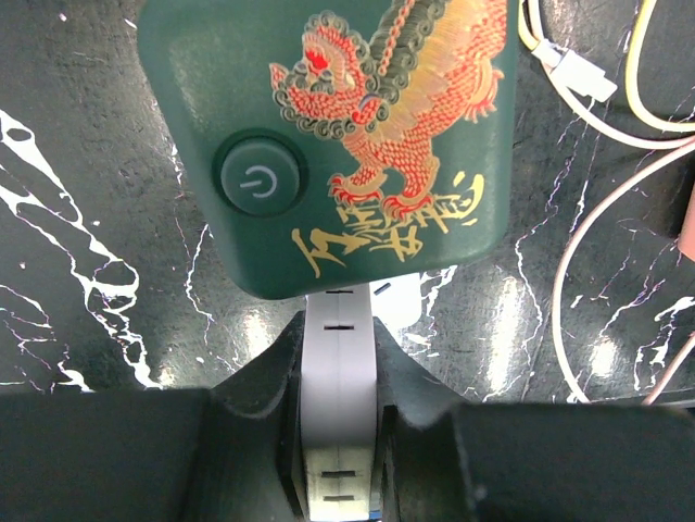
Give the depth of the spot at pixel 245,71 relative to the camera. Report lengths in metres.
0.060 m

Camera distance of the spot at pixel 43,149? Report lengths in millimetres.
146 mm

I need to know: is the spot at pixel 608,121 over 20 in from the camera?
no

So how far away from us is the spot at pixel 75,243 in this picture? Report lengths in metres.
0.168 m

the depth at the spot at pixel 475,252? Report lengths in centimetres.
8.4 cm

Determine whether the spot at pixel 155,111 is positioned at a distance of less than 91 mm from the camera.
no

